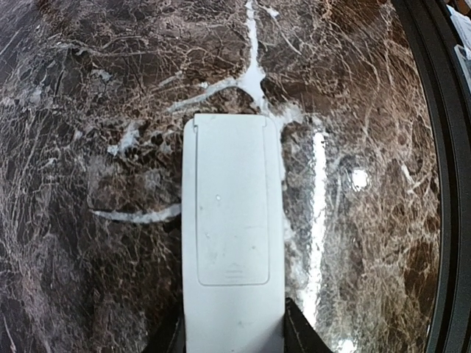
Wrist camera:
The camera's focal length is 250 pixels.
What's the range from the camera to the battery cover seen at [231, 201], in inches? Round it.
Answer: 3 in
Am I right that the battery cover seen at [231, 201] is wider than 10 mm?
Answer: Yep
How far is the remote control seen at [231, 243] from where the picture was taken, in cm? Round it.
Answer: 8 cm
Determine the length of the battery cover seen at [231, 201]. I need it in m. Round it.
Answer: 0.06 m
